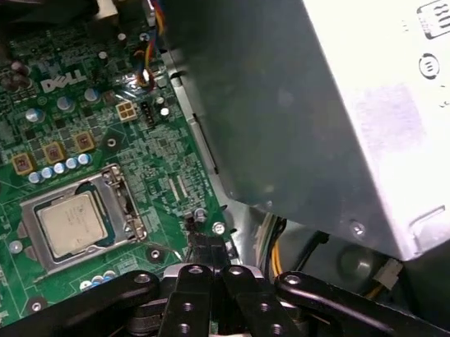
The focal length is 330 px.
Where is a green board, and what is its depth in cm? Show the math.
Position in the image: (155, 155)
Edge pixels: (3, 67), (81, 286)
Apparent size = √((81 - 3)² + (286 - 67)²) = 232 px
Real size ≈ 14.1 cm
Depth = focal length · real size / apparent size = 330 · 14.1 / 232 = 20.1 cm
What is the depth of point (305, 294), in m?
0.10
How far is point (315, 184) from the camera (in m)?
0.10
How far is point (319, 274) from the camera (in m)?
0.23
